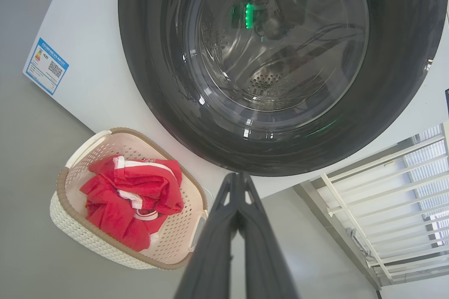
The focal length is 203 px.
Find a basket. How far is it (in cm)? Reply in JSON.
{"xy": [95, 245], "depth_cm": 35.1}
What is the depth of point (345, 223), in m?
2.060
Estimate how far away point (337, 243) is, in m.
2.006
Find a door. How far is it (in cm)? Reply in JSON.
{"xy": [387, 103], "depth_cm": 32.5}
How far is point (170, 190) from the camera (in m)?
0.419
